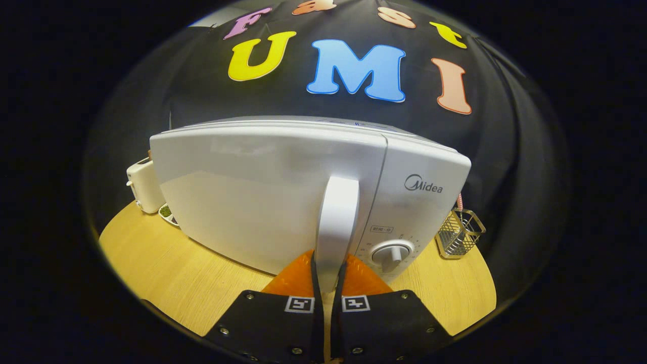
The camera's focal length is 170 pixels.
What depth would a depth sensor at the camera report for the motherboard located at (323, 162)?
The camera can't see the motherboard from here.
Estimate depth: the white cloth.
I can't tell, because I don't see any white cloth.
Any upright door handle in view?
Yes.
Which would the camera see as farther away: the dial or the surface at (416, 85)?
The surface at (416, 85).
